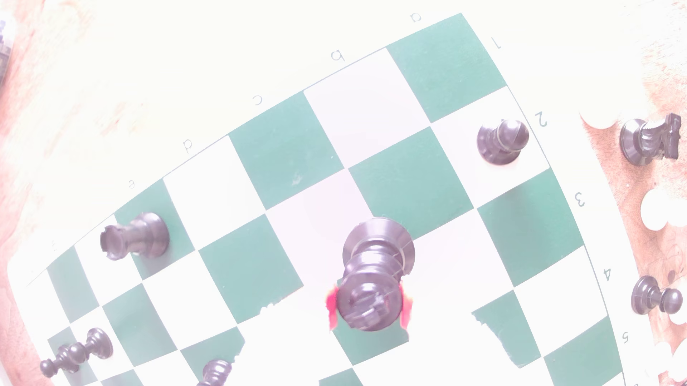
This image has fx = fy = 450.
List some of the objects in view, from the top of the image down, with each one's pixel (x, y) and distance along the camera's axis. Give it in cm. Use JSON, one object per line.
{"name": "white chess piece", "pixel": [599, 98], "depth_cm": 16.5}
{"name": "black chess pawn", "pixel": [642, 142], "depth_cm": 14.9}
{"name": "black chess pawn", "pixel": [501, 143], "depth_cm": 14.5}
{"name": "white chess piece", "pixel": [654, 207], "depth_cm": 16.2}
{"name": "green white chessboard", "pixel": [263, 215], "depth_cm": 17.9}
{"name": "black chess pawn", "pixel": [146, 235], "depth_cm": 17.0}
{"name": "black chess pawn", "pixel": [647, 295], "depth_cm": 15.6}
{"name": "black chess pawn", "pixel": [98, 343], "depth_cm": 18.2}
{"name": "white chess piece", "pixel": [449, 343], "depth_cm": 17.4}
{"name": "white chess piece", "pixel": [658, 360], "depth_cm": 16.4}
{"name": "black chess pawn", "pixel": [49, 367], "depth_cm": 16.8}

